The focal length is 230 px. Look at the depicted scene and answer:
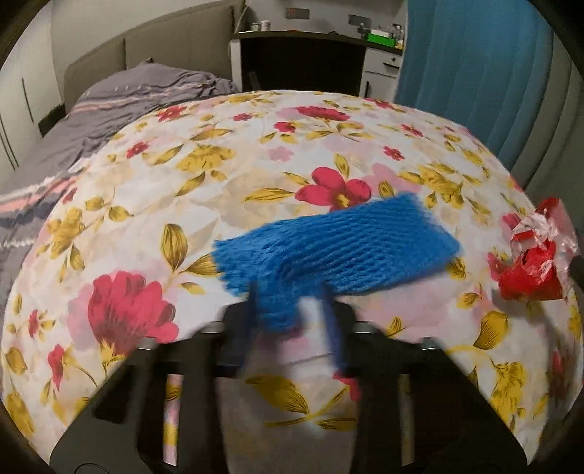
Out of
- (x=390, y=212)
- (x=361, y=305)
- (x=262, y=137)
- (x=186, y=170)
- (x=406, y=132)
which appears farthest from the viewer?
(x=406, y=132)

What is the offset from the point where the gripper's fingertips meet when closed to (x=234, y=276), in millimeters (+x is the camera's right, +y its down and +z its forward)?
(-34, -8, 2)

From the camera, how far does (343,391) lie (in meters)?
0.094

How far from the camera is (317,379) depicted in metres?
0.098

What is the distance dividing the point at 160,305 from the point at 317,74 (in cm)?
143.5

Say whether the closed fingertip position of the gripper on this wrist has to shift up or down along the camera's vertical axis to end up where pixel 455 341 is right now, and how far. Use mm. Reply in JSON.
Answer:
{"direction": "down", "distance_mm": 39}

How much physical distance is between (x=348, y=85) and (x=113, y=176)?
1317 millimetres

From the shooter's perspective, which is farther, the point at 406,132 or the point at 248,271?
the point at 406,132

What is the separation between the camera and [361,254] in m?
0.137

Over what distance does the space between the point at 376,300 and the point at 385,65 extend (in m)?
1.319

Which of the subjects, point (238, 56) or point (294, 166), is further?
point (238, 56)

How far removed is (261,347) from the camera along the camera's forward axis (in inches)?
4.30

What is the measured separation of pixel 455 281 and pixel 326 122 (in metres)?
0.265

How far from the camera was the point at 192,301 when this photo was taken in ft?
0.406

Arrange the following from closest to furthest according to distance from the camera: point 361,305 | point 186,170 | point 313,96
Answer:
point 361,305, point 186,170, point 313,96

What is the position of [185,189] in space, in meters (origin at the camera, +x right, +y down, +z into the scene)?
(-0.097, -0.040, 0.190)

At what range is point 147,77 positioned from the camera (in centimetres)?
92.1

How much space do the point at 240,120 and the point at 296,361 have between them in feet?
1.003

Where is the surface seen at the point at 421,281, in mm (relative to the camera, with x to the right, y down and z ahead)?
(95, 35, 136)

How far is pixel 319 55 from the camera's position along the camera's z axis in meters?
0.988

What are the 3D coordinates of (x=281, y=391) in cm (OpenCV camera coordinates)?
(-0.4, 8.3, 9.4)

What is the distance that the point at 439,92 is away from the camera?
0.631 m

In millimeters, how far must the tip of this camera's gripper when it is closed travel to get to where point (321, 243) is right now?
35

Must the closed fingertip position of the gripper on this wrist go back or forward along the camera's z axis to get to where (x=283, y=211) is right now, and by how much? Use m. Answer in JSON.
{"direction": "forward", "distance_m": 0.044}

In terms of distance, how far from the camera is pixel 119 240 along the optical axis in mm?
150

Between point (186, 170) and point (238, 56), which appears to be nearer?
point (186, 170)

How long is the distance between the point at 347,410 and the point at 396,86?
1.403m
